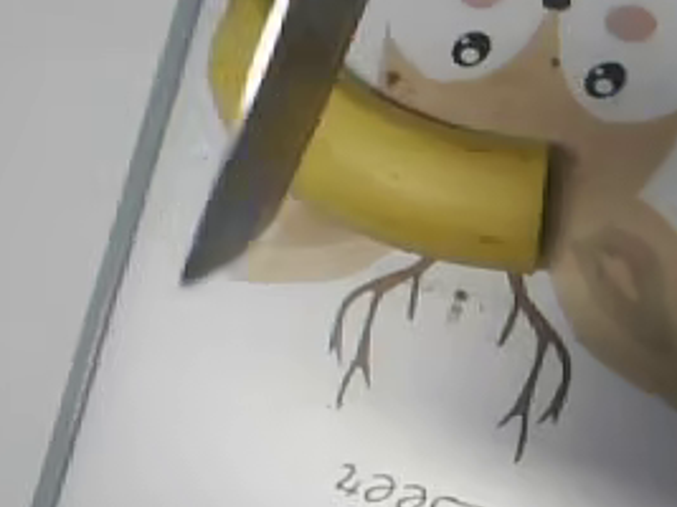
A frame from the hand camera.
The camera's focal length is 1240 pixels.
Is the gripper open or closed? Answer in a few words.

No gripper is visible.

distance camera pixel (495,285)
Give it in metres. Tell me briefly.

0.342 m.

I'd like the distance from the camera to the point @ (432,188). Give it in metres. Tell me briefly.

Roughly 0.313 m.

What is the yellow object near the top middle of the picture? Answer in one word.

Banana

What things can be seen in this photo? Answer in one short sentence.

A knife blade, a yellow banana with its end cut off, and a white board with a cartoon animal picture on it.

Pixel (125,16) is further than pixel (488,201) by how much? Give it in metres. Tell me briefly.

By about 0.060 m.

